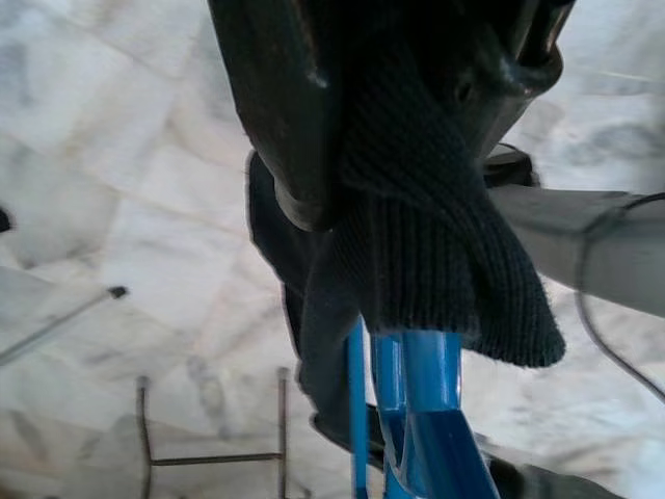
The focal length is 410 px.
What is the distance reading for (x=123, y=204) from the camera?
89.6 centimetres

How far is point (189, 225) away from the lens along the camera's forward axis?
930 millimetres

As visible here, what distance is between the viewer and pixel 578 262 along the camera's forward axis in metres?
0.29

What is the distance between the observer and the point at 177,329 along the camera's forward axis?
1073 mm

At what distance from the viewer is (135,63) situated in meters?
0.78

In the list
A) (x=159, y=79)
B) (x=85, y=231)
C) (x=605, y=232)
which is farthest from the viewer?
(x=85, y=231)

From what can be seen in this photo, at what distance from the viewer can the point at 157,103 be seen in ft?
2.66

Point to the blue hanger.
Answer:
(417,417)

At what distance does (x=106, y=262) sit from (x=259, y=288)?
1.163ft

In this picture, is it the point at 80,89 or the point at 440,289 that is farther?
the point at 80,89

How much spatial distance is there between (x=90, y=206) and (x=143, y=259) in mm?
157

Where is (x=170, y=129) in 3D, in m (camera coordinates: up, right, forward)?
(0.254, -0.324, 0.835)

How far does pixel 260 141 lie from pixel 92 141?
92.6 centimetres

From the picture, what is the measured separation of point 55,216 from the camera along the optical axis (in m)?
0.90

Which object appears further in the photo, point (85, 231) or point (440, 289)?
point (85, 231)

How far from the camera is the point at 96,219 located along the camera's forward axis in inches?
35.74

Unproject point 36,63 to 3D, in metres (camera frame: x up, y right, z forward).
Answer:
(0.358, -0.552, 0.775)

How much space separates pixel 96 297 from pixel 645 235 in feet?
3.54
